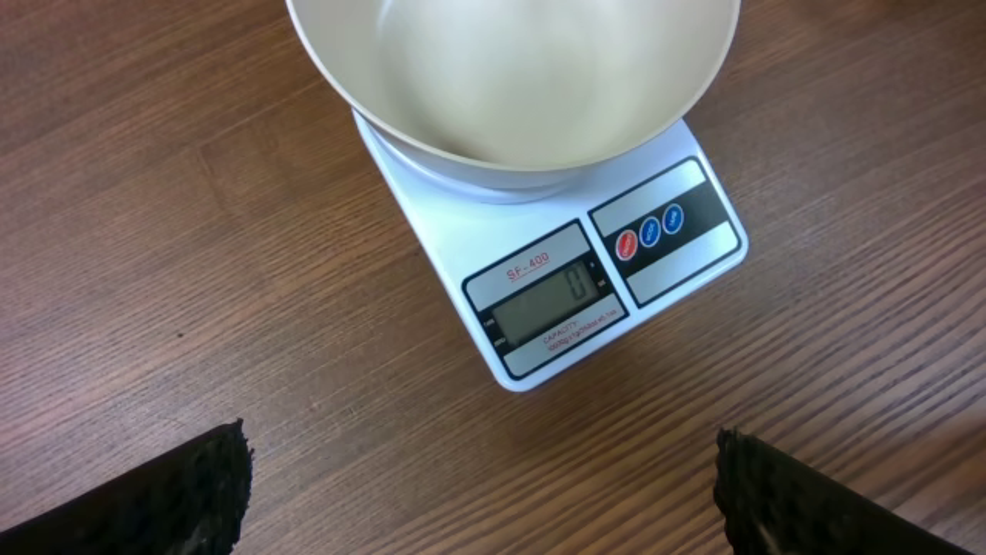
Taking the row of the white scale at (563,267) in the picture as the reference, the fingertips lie below it.
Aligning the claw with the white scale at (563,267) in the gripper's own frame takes 35 millimeters right and 31 millimeters down.
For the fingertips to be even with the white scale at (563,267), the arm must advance 153 millimeters.
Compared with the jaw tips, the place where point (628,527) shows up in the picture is lower.
